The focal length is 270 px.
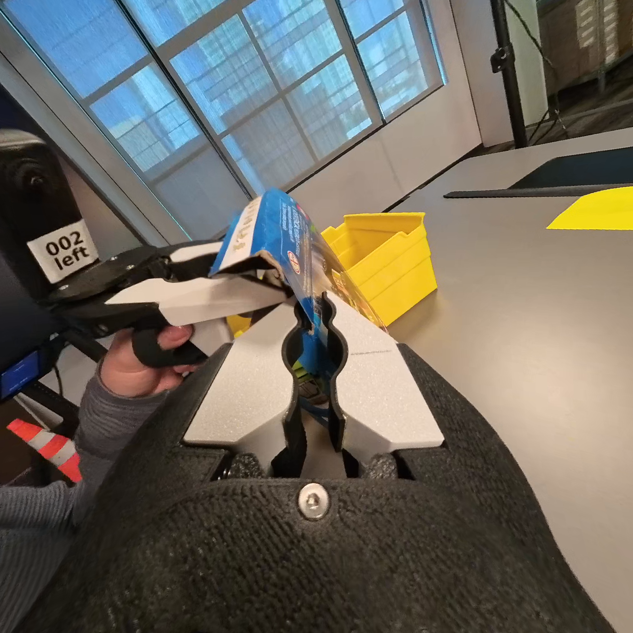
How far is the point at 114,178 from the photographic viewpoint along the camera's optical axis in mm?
2280

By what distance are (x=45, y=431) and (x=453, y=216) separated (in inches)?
75.30

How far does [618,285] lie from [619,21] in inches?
155.90

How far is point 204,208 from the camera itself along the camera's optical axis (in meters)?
2.573

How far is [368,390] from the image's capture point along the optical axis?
78 millimetres

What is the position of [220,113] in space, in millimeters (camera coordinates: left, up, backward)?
(850, 1800, -2356)

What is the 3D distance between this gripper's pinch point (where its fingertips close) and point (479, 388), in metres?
0.170

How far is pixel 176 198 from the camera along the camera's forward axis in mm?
2494

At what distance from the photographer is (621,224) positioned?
0.271 metres

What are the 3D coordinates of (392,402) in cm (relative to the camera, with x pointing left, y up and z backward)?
(-2.1, -2.4, -7.4)

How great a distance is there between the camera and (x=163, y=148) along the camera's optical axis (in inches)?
92.15

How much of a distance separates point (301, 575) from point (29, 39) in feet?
11.366

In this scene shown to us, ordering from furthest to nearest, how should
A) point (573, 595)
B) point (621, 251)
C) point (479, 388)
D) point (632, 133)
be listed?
point (632, 133)
point (621, 251)
point (479, 388)
point (573, 595)

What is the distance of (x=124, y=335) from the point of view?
18.8 cm

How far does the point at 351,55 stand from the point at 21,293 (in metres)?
3.087

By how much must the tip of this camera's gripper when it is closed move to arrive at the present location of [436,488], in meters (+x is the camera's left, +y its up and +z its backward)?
(-0.025, -0.049, 0.098)

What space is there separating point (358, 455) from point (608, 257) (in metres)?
0.332

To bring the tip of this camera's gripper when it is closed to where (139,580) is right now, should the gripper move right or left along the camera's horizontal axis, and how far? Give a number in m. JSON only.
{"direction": "left", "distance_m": 0.027}

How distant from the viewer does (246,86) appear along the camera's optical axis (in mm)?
2336

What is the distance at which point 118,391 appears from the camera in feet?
0.670

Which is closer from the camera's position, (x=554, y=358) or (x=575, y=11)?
(x=554, y=358)

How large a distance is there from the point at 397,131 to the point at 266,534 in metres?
3.352

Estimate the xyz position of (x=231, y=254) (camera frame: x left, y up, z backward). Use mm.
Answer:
(37, 27, -114)

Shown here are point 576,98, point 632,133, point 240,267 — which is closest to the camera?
point 240,267

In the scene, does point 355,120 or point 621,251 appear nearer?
point 621,251

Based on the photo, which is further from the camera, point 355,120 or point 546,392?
point 355,120

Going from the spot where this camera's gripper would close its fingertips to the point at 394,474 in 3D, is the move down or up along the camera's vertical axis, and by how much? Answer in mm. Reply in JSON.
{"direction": "down", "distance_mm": 48}
